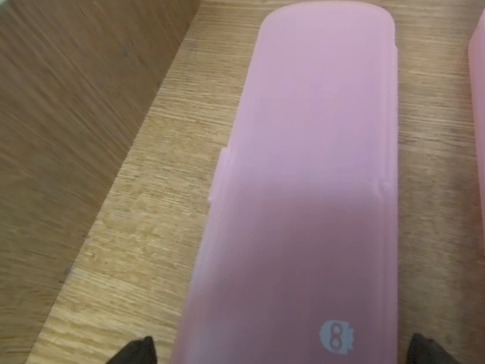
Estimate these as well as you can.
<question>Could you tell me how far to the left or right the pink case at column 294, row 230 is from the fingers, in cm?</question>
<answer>Right 0.6 centimetres</answer>
